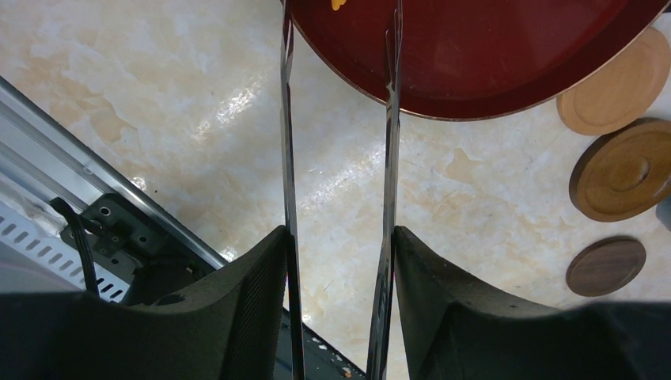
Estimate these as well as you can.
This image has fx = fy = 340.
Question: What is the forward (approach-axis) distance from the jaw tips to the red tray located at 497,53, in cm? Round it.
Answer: 17 cm.

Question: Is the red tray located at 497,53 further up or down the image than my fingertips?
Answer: Up.

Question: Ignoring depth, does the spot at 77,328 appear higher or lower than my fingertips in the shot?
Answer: Lower.

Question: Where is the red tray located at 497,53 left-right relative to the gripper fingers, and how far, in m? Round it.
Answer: Right: 0.12 m.

